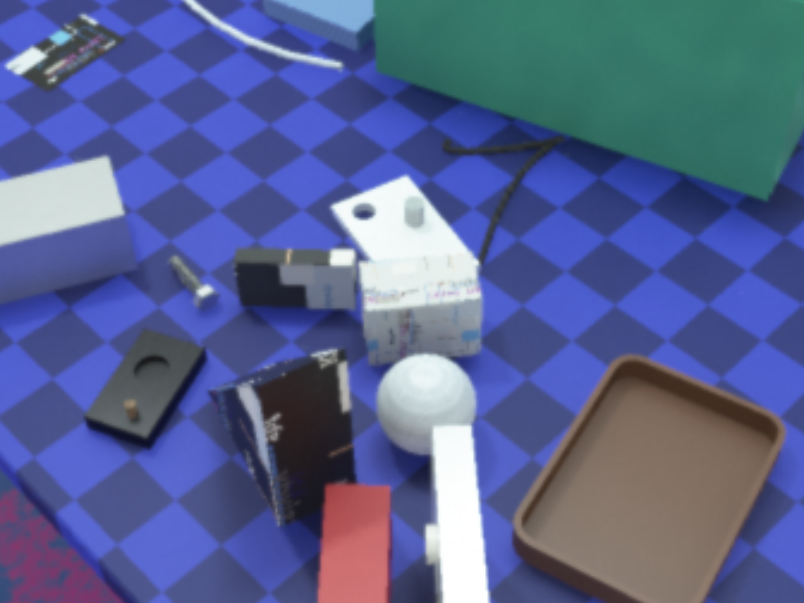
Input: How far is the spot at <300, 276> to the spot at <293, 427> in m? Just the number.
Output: 0.17
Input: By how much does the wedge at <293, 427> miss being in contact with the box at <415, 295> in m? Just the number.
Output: 0.05
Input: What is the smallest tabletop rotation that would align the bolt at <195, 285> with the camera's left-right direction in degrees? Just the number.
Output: 53
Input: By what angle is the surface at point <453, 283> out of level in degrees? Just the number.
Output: 0
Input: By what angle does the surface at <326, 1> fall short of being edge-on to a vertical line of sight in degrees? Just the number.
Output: 90
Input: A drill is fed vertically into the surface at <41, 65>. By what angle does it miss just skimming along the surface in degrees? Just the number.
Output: 90
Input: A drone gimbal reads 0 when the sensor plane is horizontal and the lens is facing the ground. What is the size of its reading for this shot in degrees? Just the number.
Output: 41
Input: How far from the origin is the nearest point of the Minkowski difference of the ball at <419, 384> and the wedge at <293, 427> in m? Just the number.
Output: 0.03
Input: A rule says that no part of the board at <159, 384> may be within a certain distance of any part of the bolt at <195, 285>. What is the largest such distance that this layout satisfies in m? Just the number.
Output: 0.03
